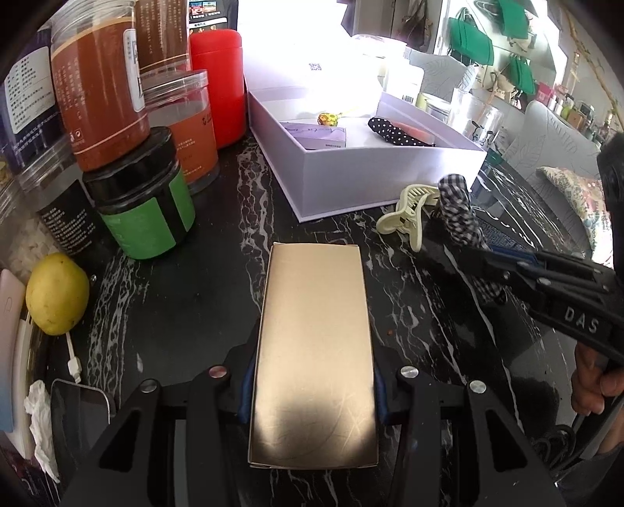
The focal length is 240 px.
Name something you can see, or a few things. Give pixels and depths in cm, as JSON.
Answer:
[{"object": "flat rectangular gold box", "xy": [314, 351], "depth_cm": 8.6}]

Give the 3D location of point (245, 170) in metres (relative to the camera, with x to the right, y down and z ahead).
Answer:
(-0.067, -0.096, 0.226)

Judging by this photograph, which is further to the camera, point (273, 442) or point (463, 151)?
point (463, 151)

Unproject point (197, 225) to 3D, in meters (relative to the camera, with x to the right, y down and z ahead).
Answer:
(-0.091, -0.031, 0.176)

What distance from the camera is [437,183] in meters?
0.20

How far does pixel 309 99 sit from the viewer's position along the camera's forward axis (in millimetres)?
295

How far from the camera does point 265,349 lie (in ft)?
0.28

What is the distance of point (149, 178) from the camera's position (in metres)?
0.11

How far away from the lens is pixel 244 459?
8.5 centimetres

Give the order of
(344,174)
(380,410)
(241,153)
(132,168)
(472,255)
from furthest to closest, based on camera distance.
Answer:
(241,153) > (344,174) > (472,255) > (132,168) > (380,410)

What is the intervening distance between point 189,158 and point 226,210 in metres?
0.06

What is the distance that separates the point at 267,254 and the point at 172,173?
0.283ft

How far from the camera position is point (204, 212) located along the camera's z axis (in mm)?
185

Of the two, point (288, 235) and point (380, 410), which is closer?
point (380, 410)

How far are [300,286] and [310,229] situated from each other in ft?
0.28

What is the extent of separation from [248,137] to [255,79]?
9.4 cm

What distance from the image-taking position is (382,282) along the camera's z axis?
15.3cm

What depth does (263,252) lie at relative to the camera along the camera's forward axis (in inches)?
6.41
